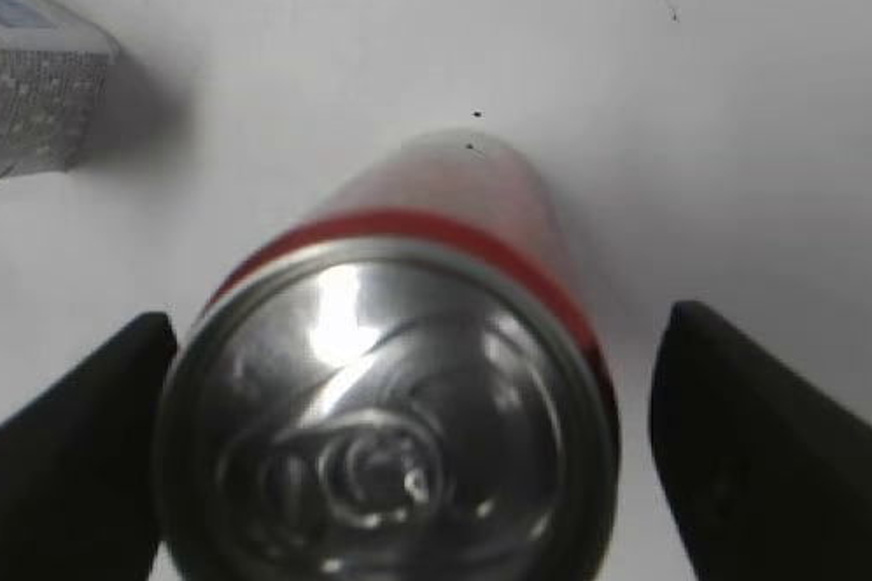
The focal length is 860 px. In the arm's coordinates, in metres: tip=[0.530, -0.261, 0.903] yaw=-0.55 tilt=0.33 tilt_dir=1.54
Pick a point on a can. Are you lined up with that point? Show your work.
Can: pixel (387, 443)
Where the gripper would land: (424, 381)
Gap right in the picture ≈ 0.000 m
Gap up in the picture ≈ 0.005 m (as if seen from straight overhead; perspective puts the point's pixel below the landing spot)
Picture right, in the arm's axes = (cos(yaw), sin(yaw)) = (cos(-0.55), sin(-0.55)) = (0.853, -0.523)
Picture up, in the arm's axes = (-sin(yaw), cos(yaw)) = (0.523, 0.853)
Move = gap right · picture right + gap up · picture up = 0.000 · (0.853, -0.523) + 0.005 · (0.523, 0.853) = (0.003, 0.004) m
New position = tip + move = (0.530, -0.261) + (0.003, 0.004) = (0.533, -0.257) m
Length of the move = √(0.003² + 0.004²) = 0.005 m
Lined up (within 0.02 m)? 0.005 < 0.02, so yes
